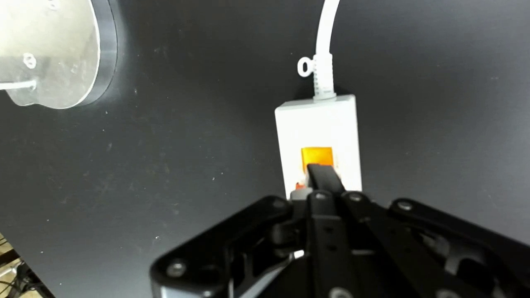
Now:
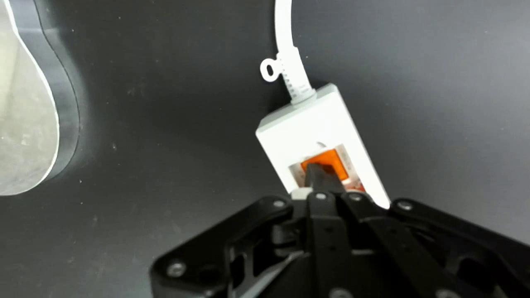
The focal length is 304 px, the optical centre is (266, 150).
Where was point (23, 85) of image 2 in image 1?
[82, 27]
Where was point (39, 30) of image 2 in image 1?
out of view
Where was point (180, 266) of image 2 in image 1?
on the gripper
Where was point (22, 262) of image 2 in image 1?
[52, 166]
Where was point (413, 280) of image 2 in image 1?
on the gripper
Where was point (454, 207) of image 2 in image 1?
hidden
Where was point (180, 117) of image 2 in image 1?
[187, 79]
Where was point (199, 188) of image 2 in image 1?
[190, 140]
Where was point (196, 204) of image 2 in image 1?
[185, 153]
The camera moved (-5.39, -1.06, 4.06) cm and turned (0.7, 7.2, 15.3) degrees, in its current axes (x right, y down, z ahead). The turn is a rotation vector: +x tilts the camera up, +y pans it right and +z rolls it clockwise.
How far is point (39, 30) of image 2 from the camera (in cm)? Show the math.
Same point in image 1: out of view, so can't triangulate
Estimated depth ≈ 20.4 cm
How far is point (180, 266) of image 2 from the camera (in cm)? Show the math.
Same point in image 1: it moves with the camera, so can't triangulate
Estimated depth ≈ 8.6 cm
